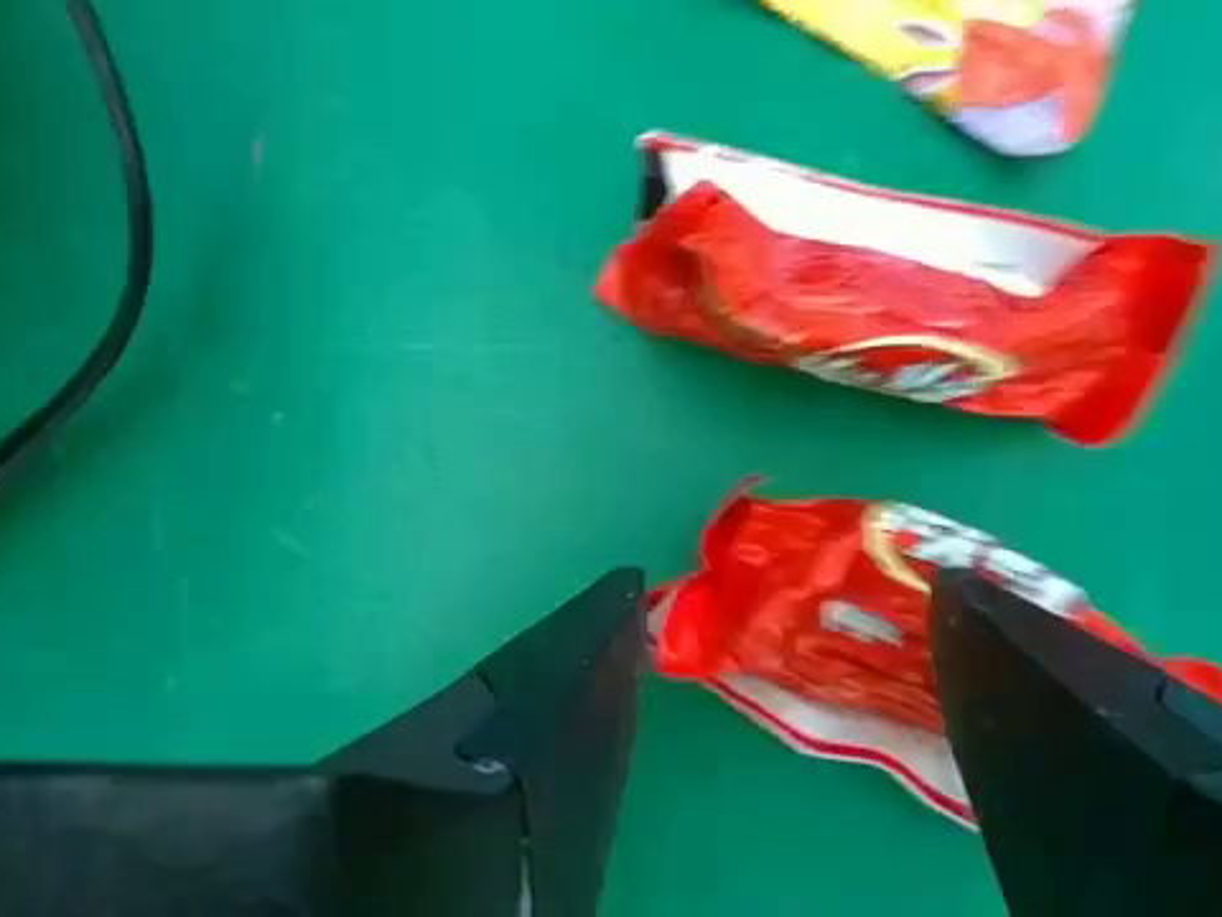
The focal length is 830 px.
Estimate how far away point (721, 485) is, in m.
0.128
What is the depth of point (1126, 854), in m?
0.064
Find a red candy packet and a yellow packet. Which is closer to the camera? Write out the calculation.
Red candy packet: at (968, 306), depth ≈ 12.0 cm
Yellow packet: at (1001, 62), depth ≈ 14.2 cm
Depths: 12.0 < 14.2
Closer: red candy packet
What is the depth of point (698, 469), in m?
0.128
